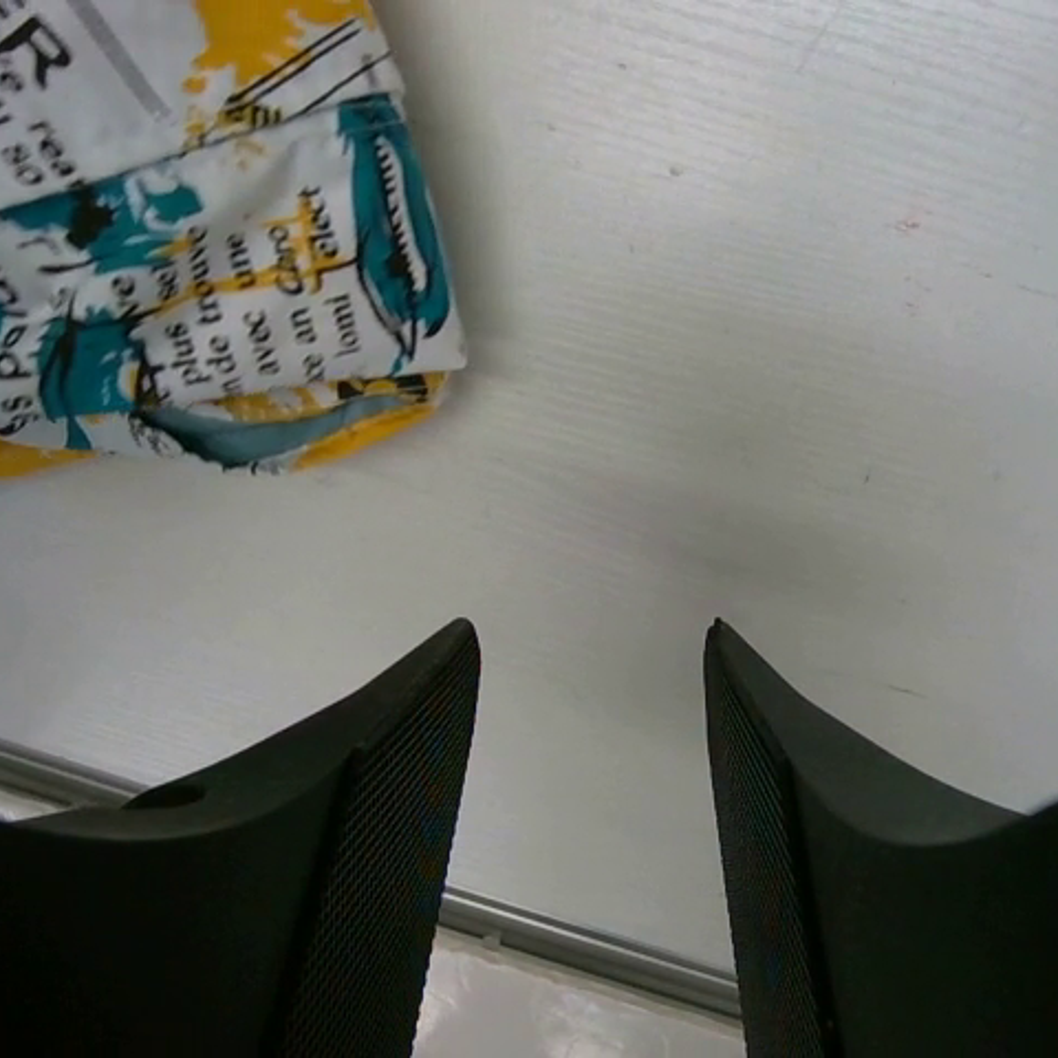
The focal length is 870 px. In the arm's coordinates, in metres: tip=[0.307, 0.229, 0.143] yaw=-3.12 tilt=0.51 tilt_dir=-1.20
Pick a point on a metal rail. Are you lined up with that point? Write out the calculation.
Metal rail: pixel (560, 937)
Where the gripper would land: (685, 431)
Offset right in the picture ≈ -0.048 m
Offset up in the picture ≈ -0.232 m
Picture right, in the arm's axes = (cos(yaw), sin(yaw)) = (cos(-3.12), sin(-3.12)) = (-1.000, -0.022)
Picture up, in the arm's axes = (-sin(yaw), cos(yaw)) = (0.022, -1.000)
Move = offset right · picture right + offset up · picture up = -0.048 · (-1.000, -0.022) + (-0.232) · (0.022, -1.000) = (0.043, 0.233) m
New position = tip + move = (0.307, 0.229) + (0.043, 0.233) = (0.350, 0.462) m
Length of the move = √(0.043² + 0.233²) = 0.237 m
Lined up (within 0.02 m)? 0.237 ≥ 0.02, so no
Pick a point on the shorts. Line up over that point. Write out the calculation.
Shorts: pixel (164, 245)
Where the gripper would land: (685, 431)
Offset right in the picture ≈ -0.099 m
Offset up in the picture ≈ 0.060 m
Picture right, in the arm's axes = (cos(yaw), sin(yaw)) = (cos(-3.12), sin(-3.12)) = (-1.000, -0.022)
Picture up, in the arm's axes = (-sin(yaw), cos(yaw)) = (0.022, -1.000)
Move = offset right · picture right + offset up · picture up = -0.099 · (-1.000, -0.022) + 0.060 · (0.022, -1.000) = (0.100, -0.058) m
New position = tip + move = (0.307, 0.229) + (0.100, -0.058) = (0.407, 0.171) m
Length of the move = √(0.100² + (-0.058)²) = 0.116 m
Lined up before the move (within 0.02 m)? 0.116 ≥ 0.02, so no
